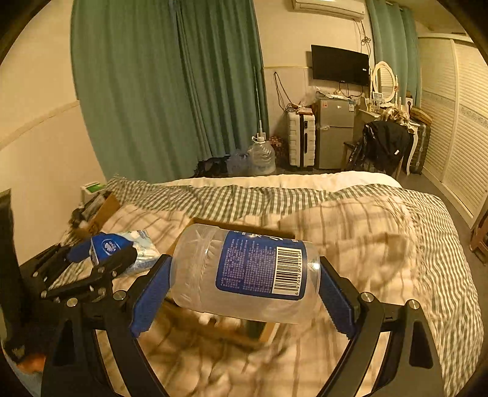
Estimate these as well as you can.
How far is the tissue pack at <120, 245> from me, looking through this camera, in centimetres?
Approximately 15.6 centimetres.
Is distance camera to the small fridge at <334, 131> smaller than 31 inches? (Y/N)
N
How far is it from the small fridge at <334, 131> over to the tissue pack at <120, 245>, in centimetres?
~200.3 centimetres
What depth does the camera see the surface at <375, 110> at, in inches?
Around 60.6 inches.
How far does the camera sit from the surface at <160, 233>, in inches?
Around 17.4 inches.
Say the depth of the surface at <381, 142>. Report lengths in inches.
The depth is 39.0 inches.
